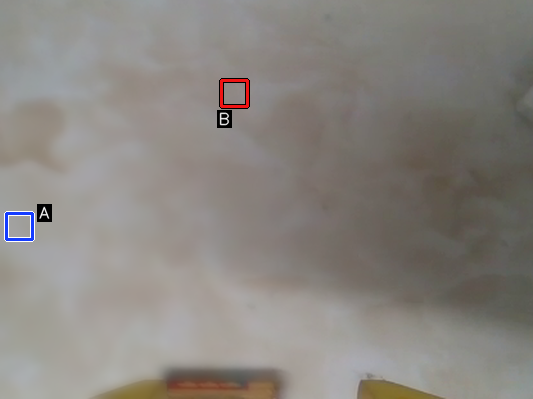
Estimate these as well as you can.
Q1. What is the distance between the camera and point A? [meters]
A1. 0.19

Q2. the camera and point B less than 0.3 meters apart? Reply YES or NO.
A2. YES.

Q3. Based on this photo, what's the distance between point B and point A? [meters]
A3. 0.10

